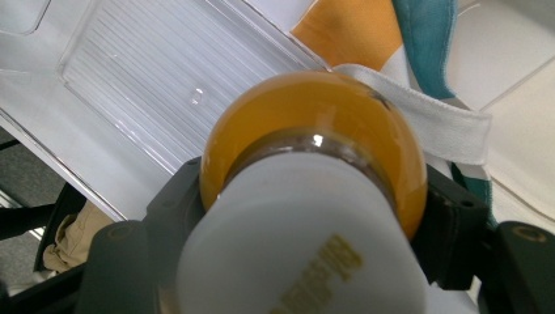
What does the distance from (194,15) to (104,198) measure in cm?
19.6

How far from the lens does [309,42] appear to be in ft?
0.552

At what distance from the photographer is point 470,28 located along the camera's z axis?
7.81 inches

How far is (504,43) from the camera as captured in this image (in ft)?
0.641

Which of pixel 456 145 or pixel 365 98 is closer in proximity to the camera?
pixel 365 98

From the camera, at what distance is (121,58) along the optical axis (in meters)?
0.252

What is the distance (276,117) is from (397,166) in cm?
3.5

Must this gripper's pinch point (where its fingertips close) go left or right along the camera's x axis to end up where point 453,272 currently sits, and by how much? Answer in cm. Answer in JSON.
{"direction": "right", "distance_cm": 3.7}

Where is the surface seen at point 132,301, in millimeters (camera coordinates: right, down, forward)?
(-26, 26, 50)

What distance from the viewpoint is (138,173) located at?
269 millimetres

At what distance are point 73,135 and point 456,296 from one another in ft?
1.228

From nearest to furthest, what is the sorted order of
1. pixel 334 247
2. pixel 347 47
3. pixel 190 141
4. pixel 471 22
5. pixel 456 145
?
pixel 334 247
pixel 456 145
pixel 347 47
pixel 471 22
pixel 190 141

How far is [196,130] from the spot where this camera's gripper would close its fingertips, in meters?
0.161

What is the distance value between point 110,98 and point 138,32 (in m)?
0.066

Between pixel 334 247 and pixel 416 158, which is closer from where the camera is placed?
pixel 334 247

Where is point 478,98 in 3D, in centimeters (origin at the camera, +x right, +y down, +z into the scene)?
(14.5, -4.2, 20.4)

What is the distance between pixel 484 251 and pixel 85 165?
0.319 m

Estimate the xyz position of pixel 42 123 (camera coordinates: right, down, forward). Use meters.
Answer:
(-0.233, -0.033, 0.280)

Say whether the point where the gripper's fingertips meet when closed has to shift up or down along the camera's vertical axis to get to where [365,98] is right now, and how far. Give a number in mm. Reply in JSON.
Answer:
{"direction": "up", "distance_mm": 22}

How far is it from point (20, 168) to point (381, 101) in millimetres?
1599

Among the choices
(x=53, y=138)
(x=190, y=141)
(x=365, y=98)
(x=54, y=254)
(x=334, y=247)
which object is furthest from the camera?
(x=54, y=254)

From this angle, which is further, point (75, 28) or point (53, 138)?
point (53, 138)

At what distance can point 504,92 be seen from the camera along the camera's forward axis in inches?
7.87

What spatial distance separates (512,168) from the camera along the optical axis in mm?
206

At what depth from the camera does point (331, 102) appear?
7.5 cm

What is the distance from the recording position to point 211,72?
9.36 inches

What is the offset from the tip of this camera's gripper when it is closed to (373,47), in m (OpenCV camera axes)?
(0.038, -0.059, 0.024)
